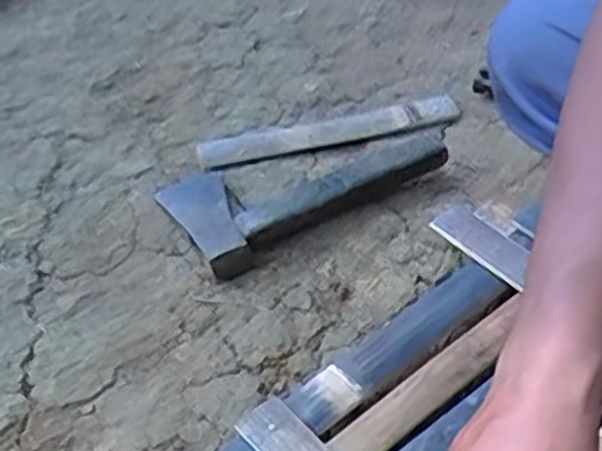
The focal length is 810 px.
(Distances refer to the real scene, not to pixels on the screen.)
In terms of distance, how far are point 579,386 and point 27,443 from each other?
16.93 inches

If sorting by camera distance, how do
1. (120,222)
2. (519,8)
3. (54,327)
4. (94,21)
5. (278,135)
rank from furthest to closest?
(94,21) → (278,135) → (120,222) → (54,327) → (519,8)

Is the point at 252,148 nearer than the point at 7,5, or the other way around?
the point at 252,148

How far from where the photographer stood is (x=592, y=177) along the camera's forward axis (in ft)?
1.289

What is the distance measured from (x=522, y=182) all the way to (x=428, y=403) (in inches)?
11.64

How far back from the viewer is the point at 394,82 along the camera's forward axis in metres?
0.934

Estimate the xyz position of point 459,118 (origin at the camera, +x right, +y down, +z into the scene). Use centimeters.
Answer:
(16.8, -11.3, 86.9)

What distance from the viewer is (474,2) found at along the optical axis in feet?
3.469

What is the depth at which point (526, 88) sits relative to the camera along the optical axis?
21.33 inches

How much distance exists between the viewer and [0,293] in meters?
0.723

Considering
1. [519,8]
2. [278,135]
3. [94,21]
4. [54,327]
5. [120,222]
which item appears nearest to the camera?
[519,8]

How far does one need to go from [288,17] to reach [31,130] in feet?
1.126

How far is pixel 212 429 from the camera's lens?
0.607 meters

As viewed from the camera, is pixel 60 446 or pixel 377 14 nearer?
pixel 60 446

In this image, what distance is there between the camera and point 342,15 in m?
1.026

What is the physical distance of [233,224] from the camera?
2.390 feet

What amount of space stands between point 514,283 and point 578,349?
29.8 cm

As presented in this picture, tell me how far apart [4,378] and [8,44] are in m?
0.497

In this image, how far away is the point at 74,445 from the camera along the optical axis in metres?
0.608

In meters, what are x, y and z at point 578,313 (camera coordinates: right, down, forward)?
(0.127, 0.041, 0.367)

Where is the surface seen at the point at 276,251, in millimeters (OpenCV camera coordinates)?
(-22, 24, 742)

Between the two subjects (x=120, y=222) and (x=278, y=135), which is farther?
(x=278, y=135)

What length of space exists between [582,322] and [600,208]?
0.186 feet
